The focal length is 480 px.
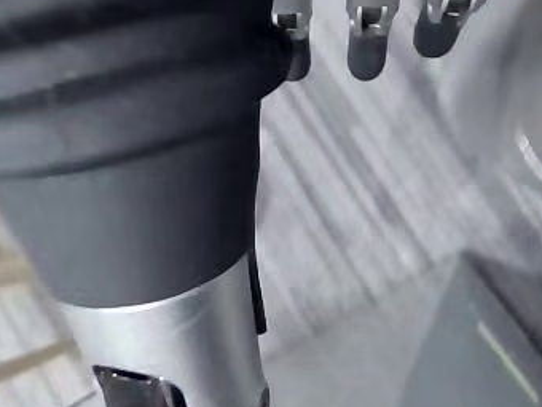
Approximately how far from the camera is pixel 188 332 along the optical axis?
0.207 feet

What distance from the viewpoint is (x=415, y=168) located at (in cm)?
62.5

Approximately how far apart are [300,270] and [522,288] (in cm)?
29.8

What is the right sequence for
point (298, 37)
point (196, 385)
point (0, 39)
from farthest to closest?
point (298, 37)
point (196, 385)
point (0, 39)

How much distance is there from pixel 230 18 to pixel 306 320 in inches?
28.12

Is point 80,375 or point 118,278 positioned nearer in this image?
point 118,278

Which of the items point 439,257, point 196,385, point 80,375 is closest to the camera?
point 196,385

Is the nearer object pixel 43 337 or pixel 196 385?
pixel 196 385

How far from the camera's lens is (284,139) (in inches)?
27.30

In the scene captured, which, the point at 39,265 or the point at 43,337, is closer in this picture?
the point at 39,265

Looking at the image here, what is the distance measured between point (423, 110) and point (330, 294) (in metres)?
0.293

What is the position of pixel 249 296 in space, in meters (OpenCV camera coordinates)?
(-0.003, 0.013, 0.071)

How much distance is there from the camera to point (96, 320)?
6.2cm

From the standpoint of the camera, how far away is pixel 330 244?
69.7 cm

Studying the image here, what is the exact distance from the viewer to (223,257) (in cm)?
6.3

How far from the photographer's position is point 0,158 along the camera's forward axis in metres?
0.051

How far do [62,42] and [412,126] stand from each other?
2.007 feet

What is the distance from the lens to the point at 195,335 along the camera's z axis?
0.064 metres

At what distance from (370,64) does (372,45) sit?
0.047 feet

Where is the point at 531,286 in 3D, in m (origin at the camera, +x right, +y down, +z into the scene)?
(0.326, 0.103, 0.596)

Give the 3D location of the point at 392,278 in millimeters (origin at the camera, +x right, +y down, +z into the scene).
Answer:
(170, 103, 668)

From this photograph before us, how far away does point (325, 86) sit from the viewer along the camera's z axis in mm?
653

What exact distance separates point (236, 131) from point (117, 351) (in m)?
0.032
